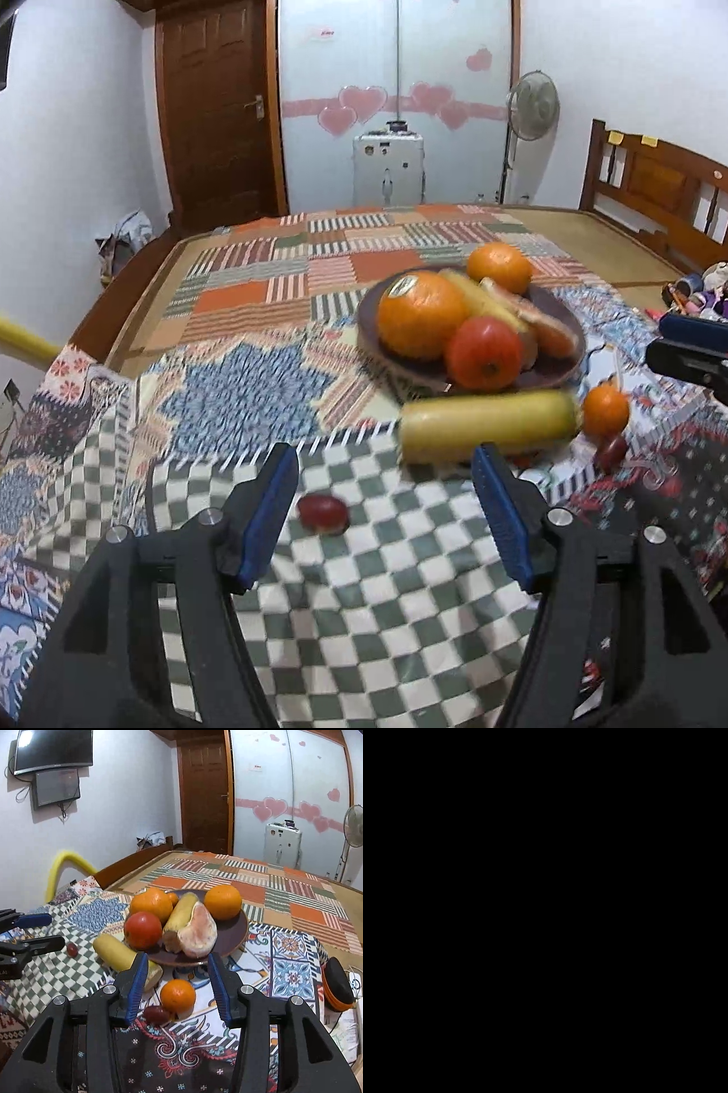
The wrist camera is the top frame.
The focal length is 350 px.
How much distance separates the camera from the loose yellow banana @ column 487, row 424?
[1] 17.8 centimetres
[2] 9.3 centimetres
1
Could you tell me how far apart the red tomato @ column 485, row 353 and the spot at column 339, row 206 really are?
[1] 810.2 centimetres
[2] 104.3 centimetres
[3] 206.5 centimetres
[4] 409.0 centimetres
3
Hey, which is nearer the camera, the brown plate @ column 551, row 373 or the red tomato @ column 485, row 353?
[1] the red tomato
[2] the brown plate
1
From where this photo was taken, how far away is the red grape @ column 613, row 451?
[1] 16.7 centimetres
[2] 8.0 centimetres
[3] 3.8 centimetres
1
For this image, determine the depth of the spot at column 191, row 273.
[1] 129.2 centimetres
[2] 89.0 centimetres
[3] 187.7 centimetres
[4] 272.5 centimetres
2
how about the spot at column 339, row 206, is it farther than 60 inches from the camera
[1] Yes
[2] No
1
